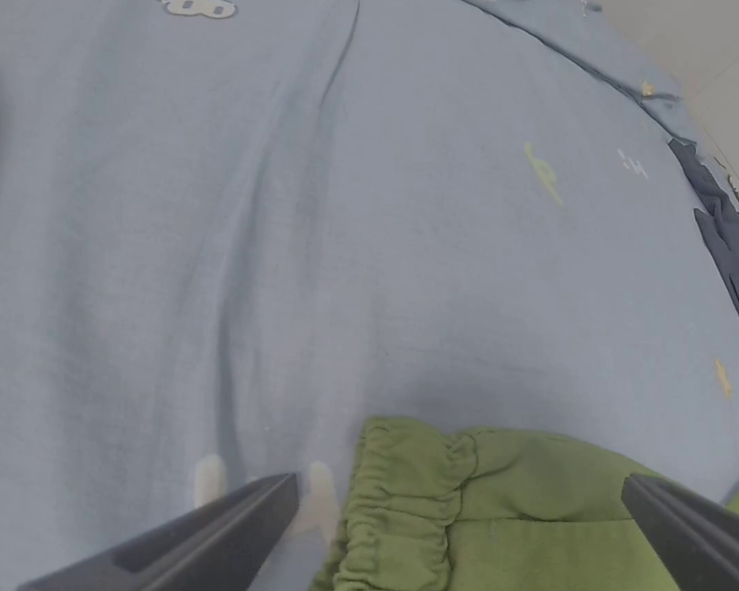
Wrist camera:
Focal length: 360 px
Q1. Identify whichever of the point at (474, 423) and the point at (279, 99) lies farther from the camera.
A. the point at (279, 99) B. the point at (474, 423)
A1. A

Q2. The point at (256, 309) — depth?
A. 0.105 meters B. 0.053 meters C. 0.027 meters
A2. A

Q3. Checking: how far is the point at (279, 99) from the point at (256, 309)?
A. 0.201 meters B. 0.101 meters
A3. B

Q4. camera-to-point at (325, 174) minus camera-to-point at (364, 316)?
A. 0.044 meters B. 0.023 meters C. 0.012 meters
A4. B

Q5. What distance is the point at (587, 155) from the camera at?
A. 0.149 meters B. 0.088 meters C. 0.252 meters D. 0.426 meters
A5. C

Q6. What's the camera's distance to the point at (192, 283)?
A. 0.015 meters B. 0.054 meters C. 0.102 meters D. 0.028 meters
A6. C

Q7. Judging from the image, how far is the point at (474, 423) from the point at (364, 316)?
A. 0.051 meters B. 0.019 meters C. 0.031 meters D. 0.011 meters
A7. A

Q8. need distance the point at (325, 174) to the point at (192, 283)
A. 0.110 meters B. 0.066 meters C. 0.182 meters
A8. B

